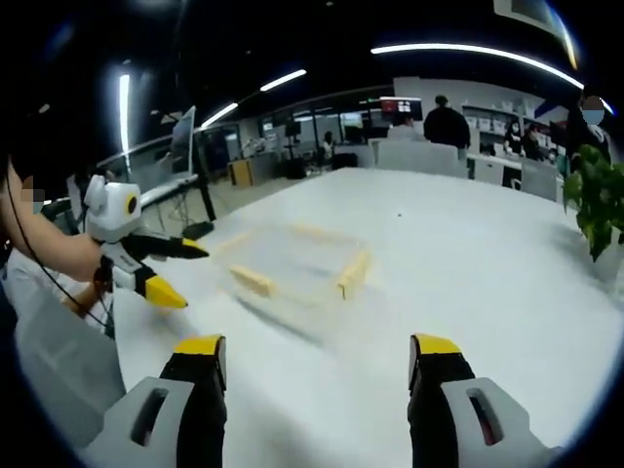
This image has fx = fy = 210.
Camera-wise, the spot at column 402, row 155 or the spot at column 363, row 99, which is closer? Format: JSON Answer: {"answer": "spot at column 402, row 155"}
Distance of the spot at column 353, row 148 from the lens? I need it in cm. Format: JSON Answer: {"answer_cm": 398.2}
whats closer to the camera the spot at column 295, row 216 or the spot at column 389, row 277
Format: JSON Answer: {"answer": "spot at column 389, row 277"}
Quick one: depth of the spot at column 239, row 364? I need it in cm. Format: JSON Answer: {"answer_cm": 17.9}
How far off is the spot at column 293, row 81 from whoever took this picture? I need it in cm. Format: JSON Answer: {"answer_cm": 415.3}
